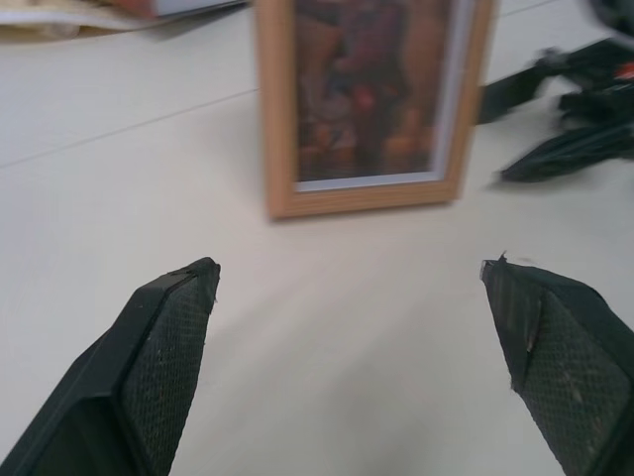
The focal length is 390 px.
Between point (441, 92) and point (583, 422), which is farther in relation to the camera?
point (441, 92)

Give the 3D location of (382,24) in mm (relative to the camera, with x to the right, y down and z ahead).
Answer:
(31, -101, 182)

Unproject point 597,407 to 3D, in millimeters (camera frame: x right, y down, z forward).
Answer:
(45, 27, 61)

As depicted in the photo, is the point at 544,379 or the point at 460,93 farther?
the point at 460,93

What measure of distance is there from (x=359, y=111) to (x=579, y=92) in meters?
0.160

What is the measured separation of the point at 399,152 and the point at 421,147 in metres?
0.013

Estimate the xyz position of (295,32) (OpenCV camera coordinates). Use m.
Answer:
(-0.010, -0.093, 0.174)

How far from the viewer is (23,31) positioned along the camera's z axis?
0.367 metres

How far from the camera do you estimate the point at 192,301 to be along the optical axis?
0.285 ft

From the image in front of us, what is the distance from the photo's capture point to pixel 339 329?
0.172 metres

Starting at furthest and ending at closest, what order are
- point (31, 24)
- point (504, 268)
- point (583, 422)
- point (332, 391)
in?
point (31, 24) → point (332, 391) → point (504, 268) → point (583, 422)

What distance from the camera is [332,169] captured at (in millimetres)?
210

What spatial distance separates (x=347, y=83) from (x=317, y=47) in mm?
23

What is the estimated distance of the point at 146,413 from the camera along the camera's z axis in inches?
2.49

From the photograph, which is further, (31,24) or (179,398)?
(31,24)

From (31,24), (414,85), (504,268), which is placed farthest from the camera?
(31,24)

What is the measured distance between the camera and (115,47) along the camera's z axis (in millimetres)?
366

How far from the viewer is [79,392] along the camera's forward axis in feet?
0.185

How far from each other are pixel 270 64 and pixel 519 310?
0.148m

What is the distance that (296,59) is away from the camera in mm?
181

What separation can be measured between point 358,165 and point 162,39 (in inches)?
11.26

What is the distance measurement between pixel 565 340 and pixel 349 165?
15.6cm

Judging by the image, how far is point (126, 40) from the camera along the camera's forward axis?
37.5 centimetres
